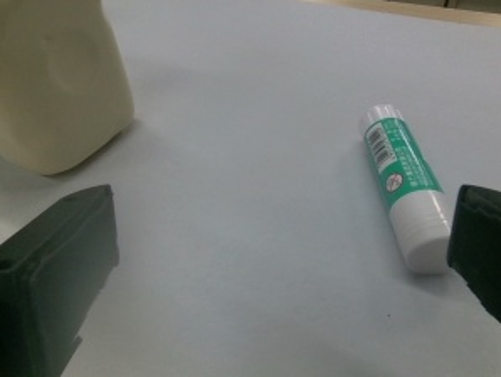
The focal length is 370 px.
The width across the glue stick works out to 0.023 metres.
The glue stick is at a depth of 0.158 metres.
